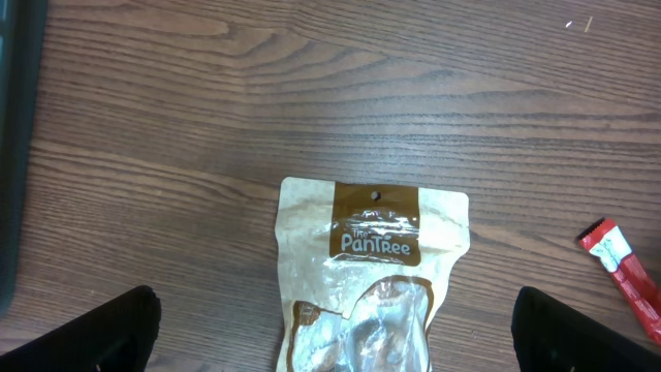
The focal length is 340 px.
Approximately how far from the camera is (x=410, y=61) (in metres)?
0.272

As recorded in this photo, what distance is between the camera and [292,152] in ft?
0.902

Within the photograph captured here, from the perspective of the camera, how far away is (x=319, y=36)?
269 millimetres

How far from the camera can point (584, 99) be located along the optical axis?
277mm

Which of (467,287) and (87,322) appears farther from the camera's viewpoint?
(467,287)

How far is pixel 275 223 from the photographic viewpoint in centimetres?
27.8

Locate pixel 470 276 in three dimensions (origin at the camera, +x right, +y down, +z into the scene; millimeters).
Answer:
(118, 76, 285)

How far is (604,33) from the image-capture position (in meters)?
0.274

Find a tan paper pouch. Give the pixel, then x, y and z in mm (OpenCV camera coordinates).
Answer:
[373,257], at (31, 53, 254)

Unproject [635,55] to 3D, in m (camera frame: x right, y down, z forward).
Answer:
(0.252, -0.109, 0.275)

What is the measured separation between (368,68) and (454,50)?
7.3 centimetres

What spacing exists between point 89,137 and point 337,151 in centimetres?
20.2

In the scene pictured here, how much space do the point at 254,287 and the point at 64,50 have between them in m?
0.245

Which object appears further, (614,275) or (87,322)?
(614,275)

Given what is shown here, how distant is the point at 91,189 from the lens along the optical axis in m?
0.273

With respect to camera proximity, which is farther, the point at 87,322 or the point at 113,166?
the point at 113,166

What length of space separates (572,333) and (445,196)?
0.710 ft

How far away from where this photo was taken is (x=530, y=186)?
0.921ft
